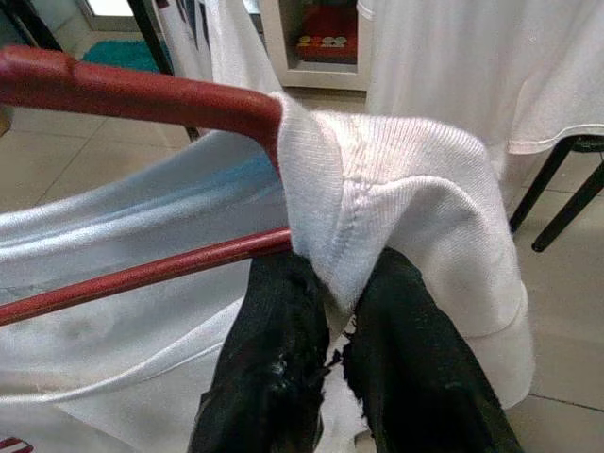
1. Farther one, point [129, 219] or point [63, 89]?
Point [129, 219].
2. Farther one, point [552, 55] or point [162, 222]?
Point [552, 55].
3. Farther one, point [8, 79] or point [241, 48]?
Point [241, 48].
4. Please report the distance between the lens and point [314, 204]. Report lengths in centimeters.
Approximately 6.8 cm.
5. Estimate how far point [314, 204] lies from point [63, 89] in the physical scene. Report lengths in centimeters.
The distance is about 4.2 cm.
